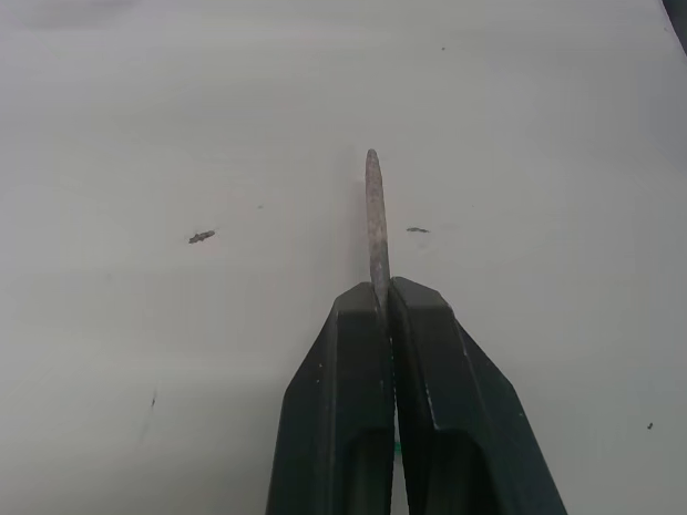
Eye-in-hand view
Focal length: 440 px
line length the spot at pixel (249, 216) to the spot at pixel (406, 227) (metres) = 0.04
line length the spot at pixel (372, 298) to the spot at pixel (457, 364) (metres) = 0.02
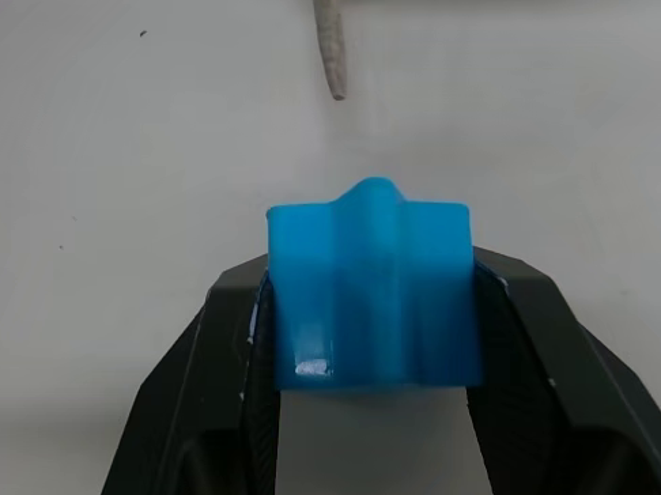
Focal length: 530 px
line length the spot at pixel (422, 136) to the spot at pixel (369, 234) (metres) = 0.04
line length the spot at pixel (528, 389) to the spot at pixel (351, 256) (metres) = 0.03
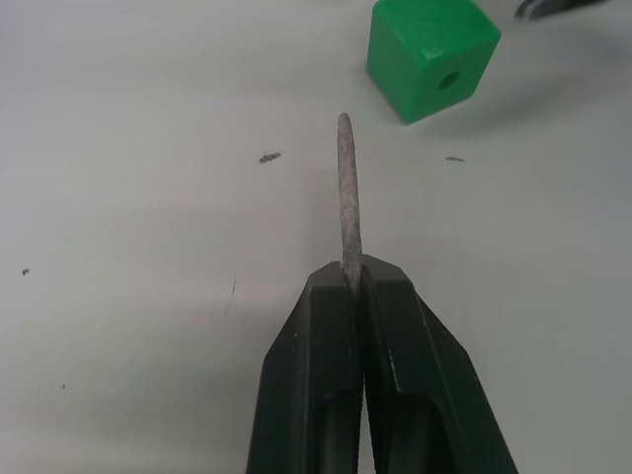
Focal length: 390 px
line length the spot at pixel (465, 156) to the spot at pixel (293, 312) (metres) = 0.10
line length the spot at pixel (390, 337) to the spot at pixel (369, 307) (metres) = 0.01
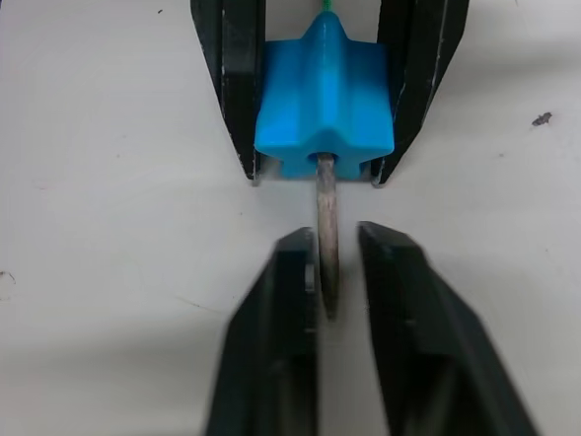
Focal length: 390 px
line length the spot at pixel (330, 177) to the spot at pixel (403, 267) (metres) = 0.04
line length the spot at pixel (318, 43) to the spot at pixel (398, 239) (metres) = 0.05
